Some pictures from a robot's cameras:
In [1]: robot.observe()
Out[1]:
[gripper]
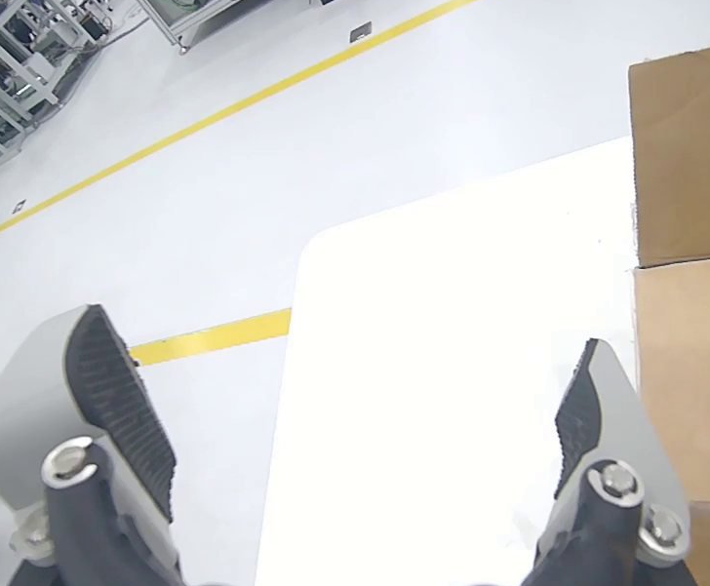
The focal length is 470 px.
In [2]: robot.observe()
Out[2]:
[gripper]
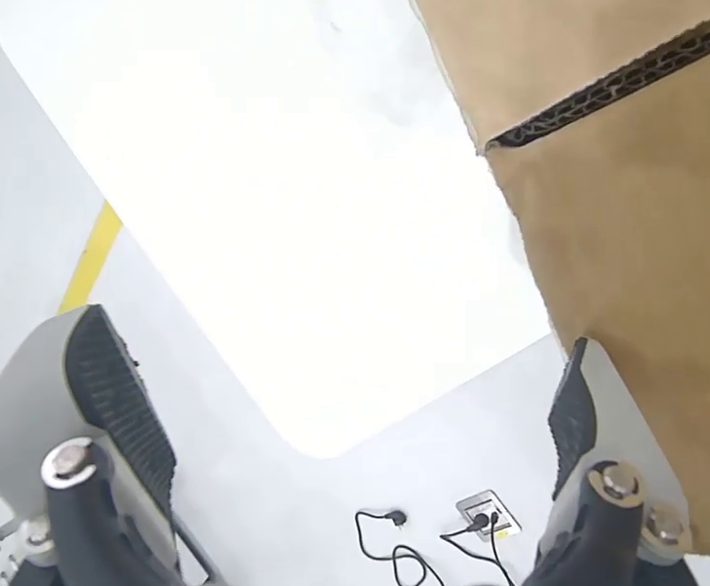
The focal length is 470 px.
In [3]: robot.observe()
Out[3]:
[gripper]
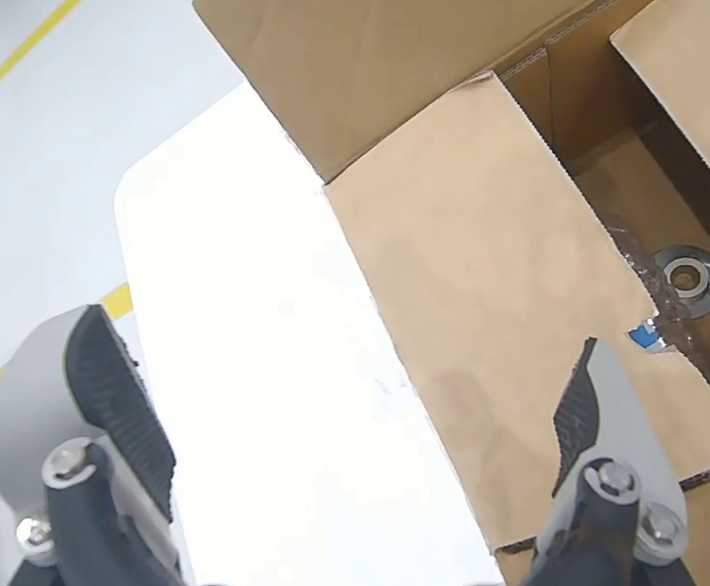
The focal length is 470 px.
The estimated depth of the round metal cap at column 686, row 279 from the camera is 0.34 m.
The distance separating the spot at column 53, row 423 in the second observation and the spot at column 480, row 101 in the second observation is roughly 0.12 m.
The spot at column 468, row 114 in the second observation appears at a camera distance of 0.12 m.
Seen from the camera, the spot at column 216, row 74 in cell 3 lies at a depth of 1.49 m.
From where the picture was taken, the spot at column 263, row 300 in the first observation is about 1.60 m away.
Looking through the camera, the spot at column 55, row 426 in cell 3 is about 0.08 m away.
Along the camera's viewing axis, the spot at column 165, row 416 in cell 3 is 0.52 m out.
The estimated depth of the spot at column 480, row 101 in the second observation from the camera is 0.12 m.
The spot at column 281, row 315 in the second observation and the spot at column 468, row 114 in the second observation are 0.29 m apart.
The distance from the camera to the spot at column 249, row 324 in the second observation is 0.42 m.
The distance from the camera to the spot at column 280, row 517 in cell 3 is 0.43 m.
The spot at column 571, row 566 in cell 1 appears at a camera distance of 0.07 m.
